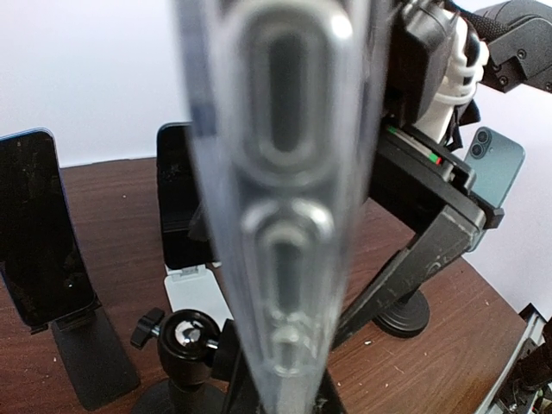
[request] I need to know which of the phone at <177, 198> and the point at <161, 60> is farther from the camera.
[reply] The more distant is the point at <161, 60>.
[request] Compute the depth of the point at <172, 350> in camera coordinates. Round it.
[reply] 13 cm.
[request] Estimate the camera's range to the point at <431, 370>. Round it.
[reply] Maybe 30 cm.
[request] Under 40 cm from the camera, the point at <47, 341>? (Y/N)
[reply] Y.
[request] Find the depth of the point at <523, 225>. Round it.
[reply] Depth: 48 cm.
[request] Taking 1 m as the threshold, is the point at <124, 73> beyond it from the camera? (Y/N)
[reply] N.
